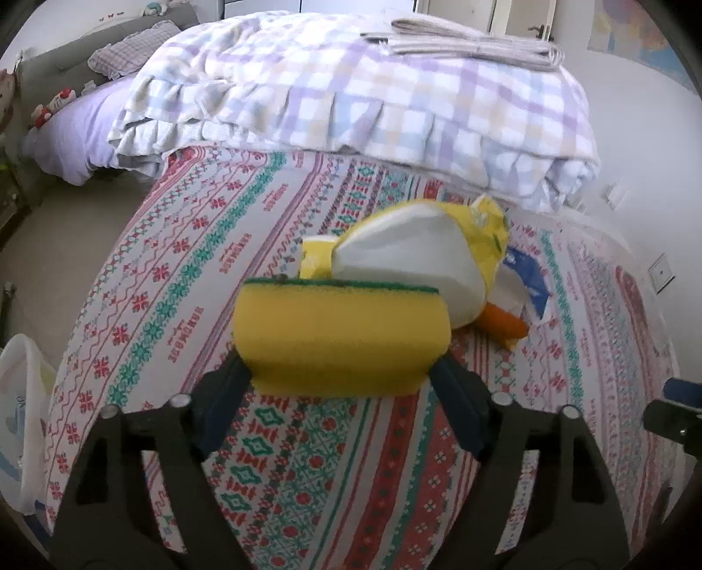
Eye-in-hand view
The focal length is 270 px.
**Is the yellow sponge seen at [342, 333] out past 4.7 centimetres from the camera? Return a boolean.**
True

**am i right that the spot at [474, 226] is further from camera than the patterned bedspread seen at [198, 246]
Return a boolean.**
False

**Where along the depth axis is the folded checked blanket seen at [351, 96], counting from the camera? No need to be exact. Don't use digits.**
Twenty centimetres

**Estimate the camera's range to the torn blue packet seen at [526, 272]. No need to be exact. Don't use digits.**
Seventeen centimetres

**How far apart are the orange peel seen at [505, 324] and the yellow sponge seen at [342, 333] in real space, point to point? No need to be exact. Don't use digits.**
Twelve centimetres

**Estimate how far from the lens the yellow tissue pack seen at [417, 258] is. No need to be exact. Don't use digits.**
Twelve centimetres

